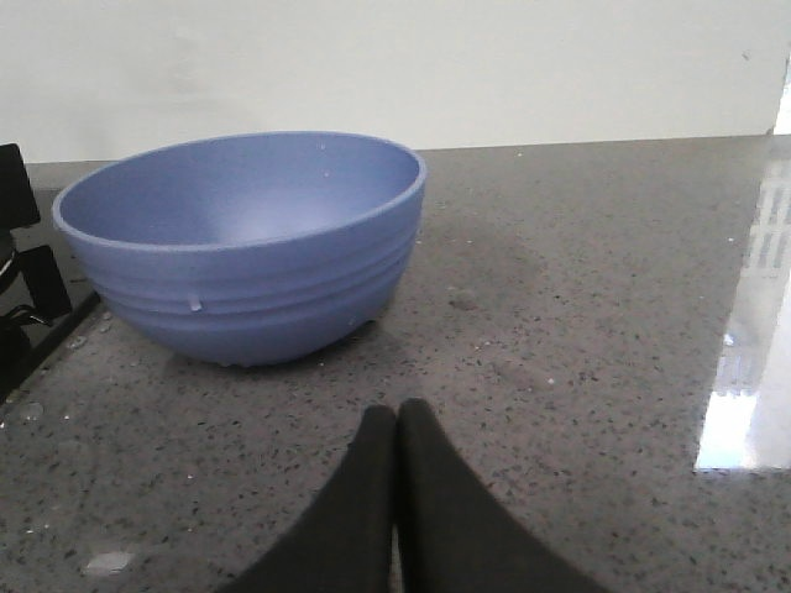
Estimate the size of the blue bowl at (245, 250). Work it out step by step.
Real size ≈ 12.0 cm
Edges: (82, 266), (414, 234)
Apparent size = √((414 - 82)² + (266 - 234)²) = 334 px
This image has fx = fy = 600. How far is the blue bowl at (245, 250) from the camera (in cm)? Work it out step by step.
Distance = focal length · real size / apparent size = 600 · 12.0 / 334 = 21.6 cm
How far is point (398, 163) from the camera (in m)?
0.288
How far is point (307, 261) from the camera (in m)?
0.204
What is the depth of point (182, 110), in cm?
55.8
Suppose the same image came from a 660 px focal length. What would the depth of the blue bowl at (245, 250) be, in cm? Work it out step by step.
Distance = focal length · real size / apparent size = 660 · 12.0 / 334 = 23.7 cm
